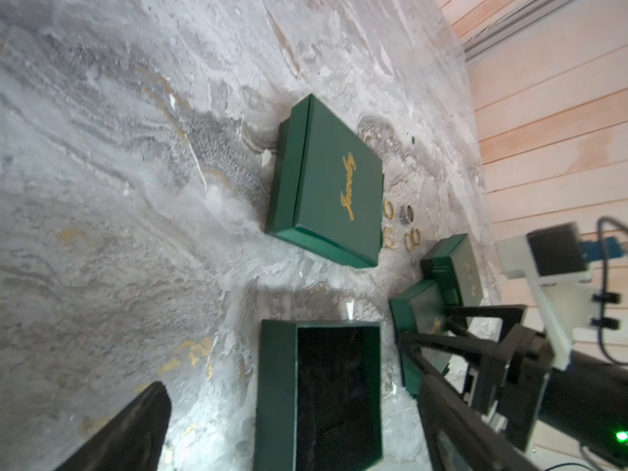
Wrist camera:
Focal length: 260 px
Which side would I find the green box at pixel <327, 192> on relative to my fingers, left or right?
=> right
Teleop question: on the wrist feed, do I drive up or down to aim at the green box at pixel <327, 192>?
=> up
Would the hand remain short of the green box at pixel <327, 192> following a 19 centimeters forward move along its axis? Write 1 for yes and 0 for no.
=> 0
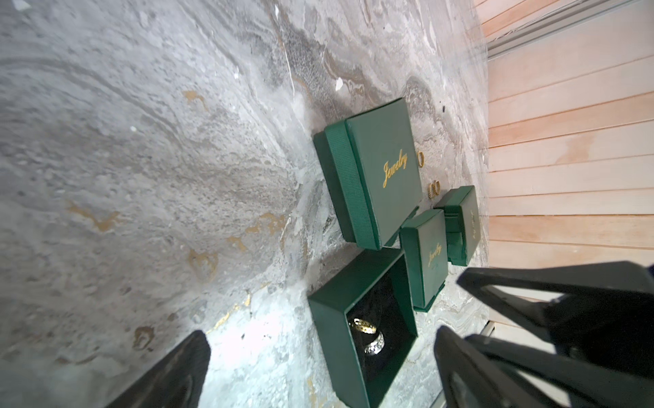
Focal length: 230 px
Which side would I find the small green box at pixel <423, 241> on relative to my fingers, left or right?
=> right
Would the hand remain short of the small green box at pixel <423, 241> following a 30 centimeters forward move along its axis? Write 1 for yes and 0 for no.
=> 0
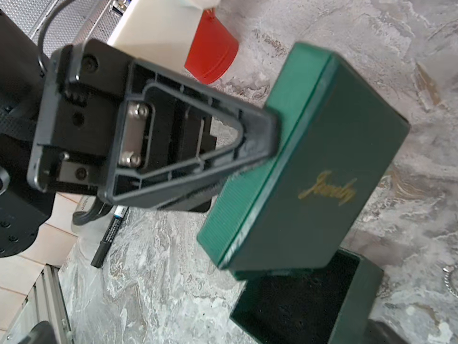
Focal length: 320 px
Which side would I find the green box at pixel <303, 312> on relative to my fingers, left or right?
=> right
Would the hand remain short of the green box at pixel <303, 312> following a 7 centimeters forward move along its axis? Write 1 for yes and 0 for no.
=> 1
